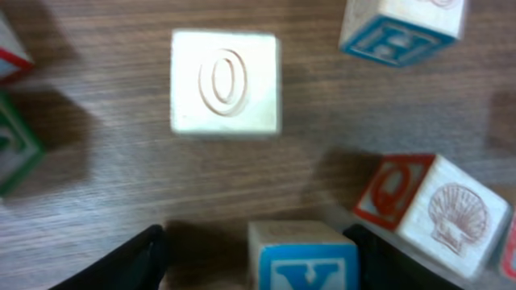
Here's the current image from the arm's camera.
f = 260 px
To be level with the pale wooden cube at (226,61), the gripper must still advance 14 mm.
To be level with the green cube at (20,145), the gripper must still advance 7 mm.
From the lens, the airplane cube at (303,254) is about 78 mm away.
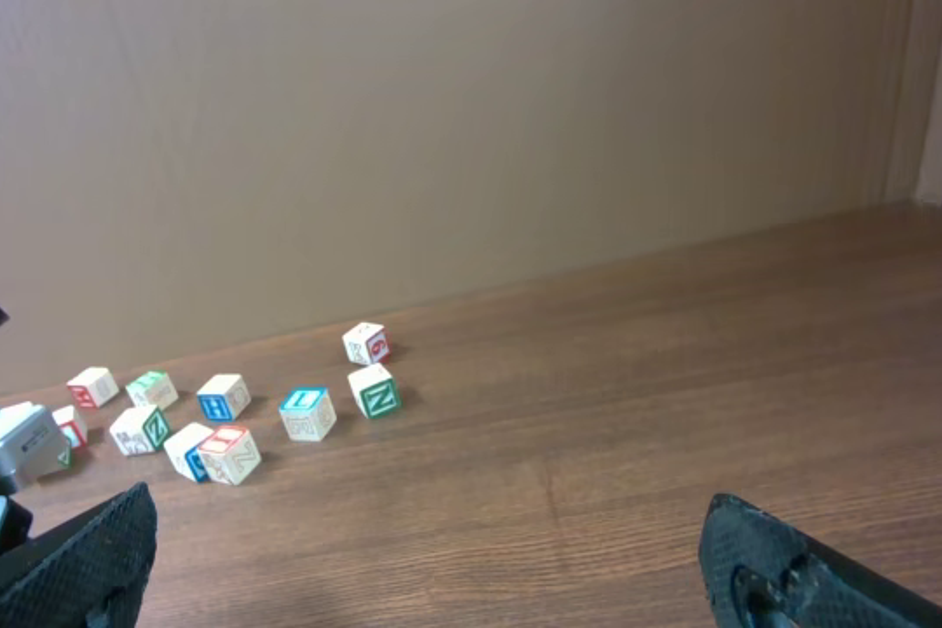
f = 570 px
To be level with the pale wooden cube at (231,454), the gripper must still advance 259 mm.
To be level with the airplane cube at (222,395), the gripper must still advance 341 mm.
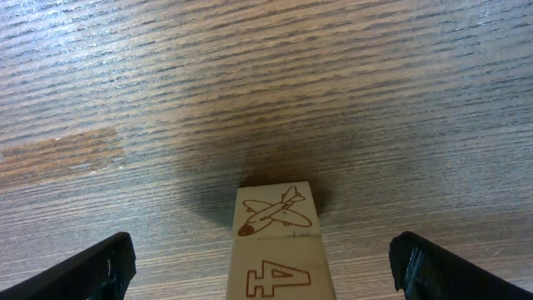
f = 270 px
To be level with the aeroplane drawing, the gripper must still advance 9 mm.
